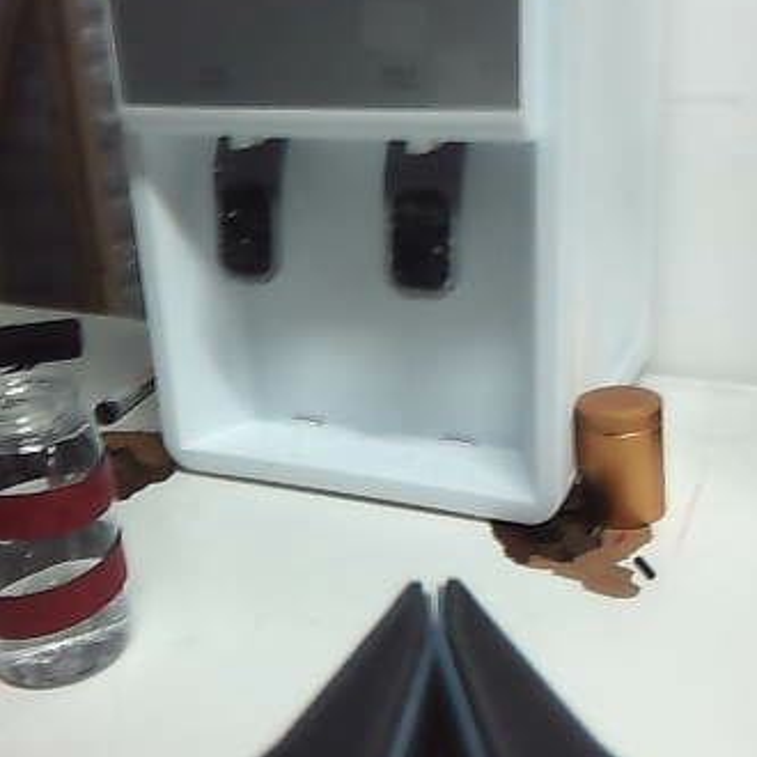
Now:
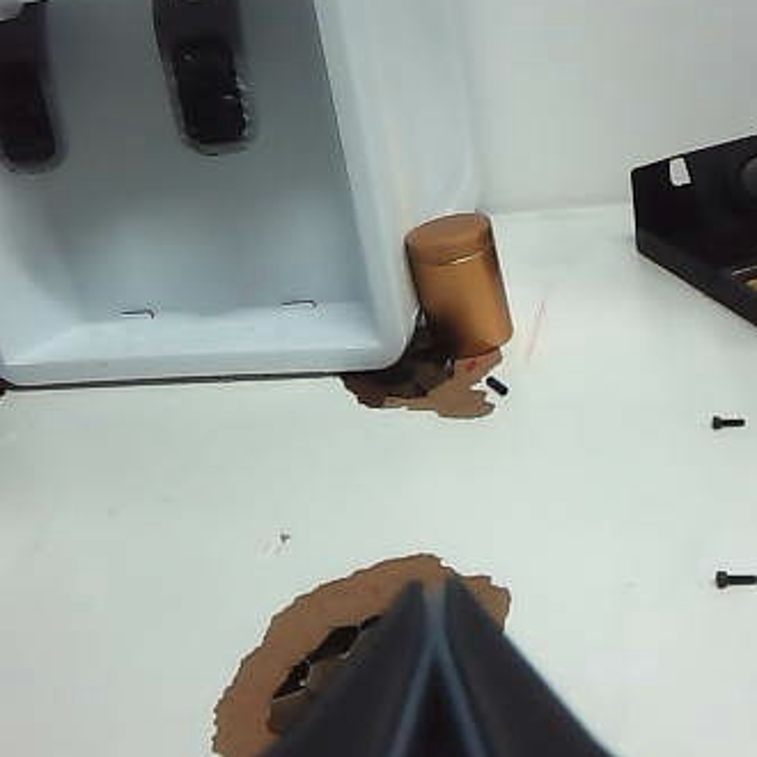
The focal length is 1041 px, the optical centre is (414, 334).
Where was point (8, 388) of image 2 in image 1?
[177, 469]
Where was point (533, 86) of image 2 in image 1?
[718, 261]
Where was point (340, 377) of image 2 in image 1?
[490, 524]
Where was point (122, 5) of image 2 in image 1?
[356, 151]
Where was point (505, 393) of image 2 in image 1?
[653, 577]
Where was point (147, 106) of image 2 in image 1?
[359, 241]
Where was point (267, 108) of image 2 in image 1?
[470, 265]
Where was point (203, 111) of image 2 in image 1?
[410, 257]
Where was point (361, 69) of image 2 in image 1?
[565, 245]
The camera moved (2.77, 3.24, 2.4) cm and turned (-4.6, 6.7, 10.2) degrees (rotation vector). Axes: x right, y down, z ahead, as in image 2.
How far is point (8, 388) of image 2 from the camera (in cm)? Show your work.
In image 1: (177, 469)
Lens distortion: small
Corrected for the turn = (177, 469) rotated by (4.6, -6.7, -10.2) degrees = (69, 440)
Disparity in x = 69 - 8 = 61 px
Pixels from centre = 69 - 414 = -345 px
Depth = (focal length * move right - pixels from centre * move ahead) / disparity = (1041 * 2.77 - (-345) * 2.4) / 61 = (2883.57 - (-828)) / 61 = 3711.57 / 61 = 60.8 cm
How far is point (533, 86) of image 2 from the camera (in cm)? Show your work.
In image 1: (718, 261)
Lens distortion: small
Corrected for the turn = (718, 261) rotated by (4.6, -6.7, -10.2) degrees = (568, 138)
Disparity in y = 138 - 86 = 52 px
Pixels from centre = 138 - 334 = -196 px
Depth = (focal length * move down - pixels from centre * move ahead) / disparity = (1041 * 3.24 - (-196) * 2.4) / 52 = (3372.84 - (-470.4)) / 52 = 3843.24 / 52 = 73.9 cm
